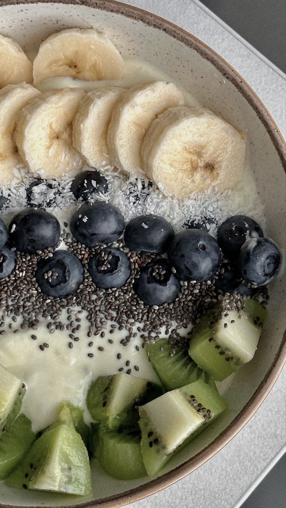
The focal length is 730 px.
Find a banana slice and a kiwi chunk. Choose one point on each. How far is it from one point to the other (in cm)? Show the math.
Banana slice: at (192, 152), depth: about 23.0 cm
Kiwi chunk: at (175, 421), depth: about 21.0 cm
Difference across the image: about 8.1 cm
Depth difference = 23.0 - 21.0 = 2.0 cm
Distance = sqrt(difference across the image^2 + depth difference^2) = sqrt(8.1^2 + 2.0^2) = 8.3 cm
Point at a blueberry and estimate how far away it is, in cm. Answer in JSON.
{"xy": [194, 255], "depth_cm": 22.3}
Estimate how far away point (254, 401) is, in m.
0.218
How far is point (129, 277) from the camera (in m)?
0.232
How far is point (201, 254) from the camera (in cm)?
22.4
